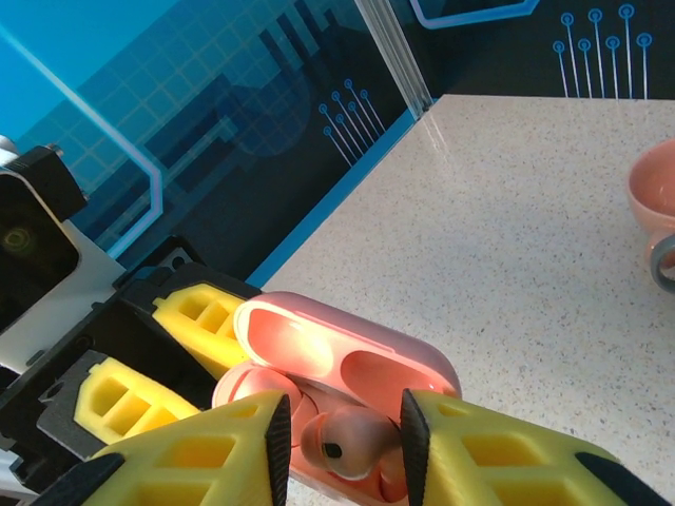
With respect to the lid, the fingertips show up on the right side of the frame.
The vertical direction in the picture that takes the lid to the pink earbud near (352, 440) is down.
